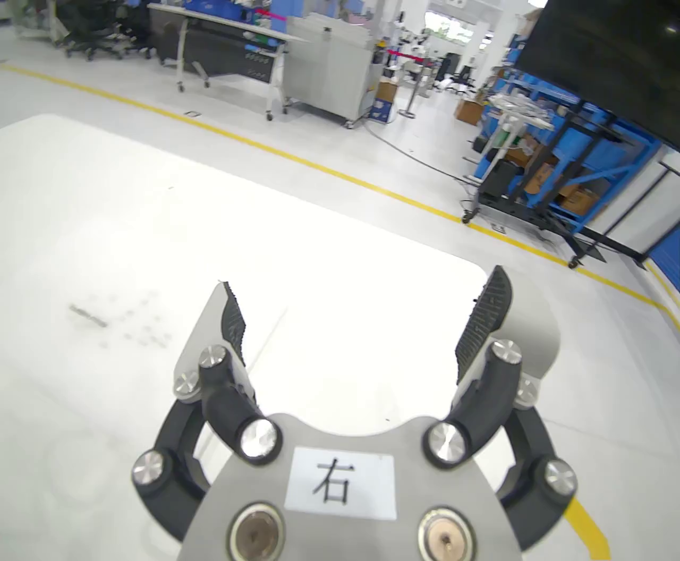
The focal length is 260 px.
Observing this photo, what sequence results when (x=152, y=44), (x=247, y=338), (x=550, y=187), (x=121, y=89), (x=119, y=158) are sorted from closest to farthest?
(x=247, y=338) → (x=119, y=158) → (x=550, y=187) → (x=121, y=89) → (x=152, y=44)

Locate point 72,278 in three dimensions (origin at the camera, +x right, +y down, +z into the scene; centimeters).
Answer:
(-31.5, 1.1, 27.5)

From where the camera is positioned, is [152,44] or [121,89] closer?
[121,89]

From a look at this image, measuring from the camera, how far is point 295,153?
7.190 feet

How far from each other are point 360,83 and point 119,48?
339.6 centimetres

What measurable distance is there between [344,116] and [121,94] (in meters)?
2.20

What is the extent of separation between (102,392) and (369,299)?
12.04 inches

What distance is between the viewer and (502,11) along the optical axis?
12.603ft

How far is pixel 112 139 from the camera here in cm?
46.8

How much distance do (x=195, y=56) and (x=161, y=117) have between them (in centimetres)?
107.4

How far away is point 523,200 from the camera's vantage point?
223.7cm

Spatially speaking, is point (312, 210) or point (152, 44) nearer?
point (312, 210)

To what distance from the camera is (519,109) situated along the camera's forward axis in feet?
7.21

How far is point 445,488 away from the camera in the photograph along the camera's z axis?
0.158 ft

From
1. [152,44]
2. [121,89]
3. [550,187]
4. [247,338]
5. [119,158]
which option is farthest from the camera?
[152,44]

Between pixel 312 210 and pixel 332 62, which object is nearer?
pixel 312 210

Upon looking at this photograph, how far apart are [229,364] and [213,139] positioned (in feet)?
7.94

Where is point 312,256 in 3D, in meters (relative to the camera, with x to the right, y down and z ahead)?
(-0.042, -0.019, 0.388)

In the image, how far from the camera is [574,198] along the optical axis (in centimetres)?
215.6

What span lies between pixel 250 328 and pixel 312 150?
7.655ft

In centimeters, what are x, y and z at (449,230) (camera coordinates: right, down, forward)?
(84.8, -30.1, 197.0)

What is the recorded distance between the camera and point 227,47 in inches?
94.28

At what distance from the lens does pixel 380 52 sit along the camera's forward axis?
2744 mm
